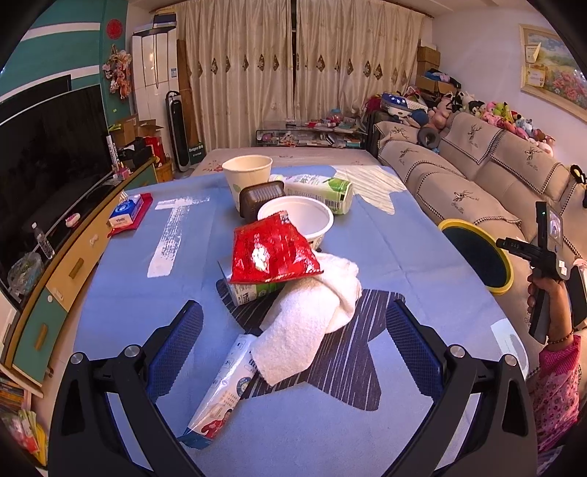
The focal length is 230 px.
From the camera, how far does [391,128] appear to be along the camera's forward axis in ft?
5.980

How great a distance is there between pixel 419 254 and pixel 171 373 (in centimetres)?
34.2

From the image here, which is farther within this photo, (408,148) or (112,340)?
(408,148)

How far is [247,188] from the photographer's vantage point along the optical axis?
0.310m

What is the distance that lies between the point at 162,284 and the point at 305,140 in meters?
2.429

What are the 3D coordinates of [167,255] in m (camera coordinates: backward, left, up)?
(-0.295, 0.182, -0.020)

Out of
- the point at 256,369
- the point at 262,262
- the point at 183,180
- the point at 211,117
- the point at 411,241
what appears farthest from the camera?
the point at 211,117

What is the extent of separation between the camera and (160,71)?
1.561 meters

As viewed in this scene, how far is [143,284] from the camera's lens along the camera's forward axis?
253 mm

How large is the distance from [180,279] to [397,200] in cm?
41.9

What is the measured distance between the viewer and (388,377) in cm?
17.7

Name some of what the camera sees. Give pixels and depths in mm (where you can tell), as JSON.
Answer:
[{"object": "red snack bag", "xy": [273, 251], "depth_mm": 215}, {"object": "long wrapper", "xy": [223, 389], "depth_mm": 146}, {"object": "bin", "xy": [477, 252], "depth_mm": 450}, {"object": "white towel", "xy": [312, 312], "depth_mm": 183}, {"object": "small carton", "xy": [249, 293], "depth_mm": 225}, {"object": "TV cabinet", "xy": [55, 264]}]

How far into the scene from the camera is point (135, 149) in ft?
4.995

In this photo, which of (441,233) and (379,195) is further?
(379,195)

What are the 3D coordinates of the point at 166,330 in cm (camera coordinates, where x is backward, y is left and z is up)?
(-7.6, 5.0, -3.6)

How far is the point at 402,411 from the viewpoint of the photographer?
0.484 ft

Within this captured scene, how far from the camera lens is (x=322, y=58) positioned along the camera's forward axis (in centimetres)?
201.9

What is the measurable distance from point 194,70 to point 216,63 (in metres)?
0.286
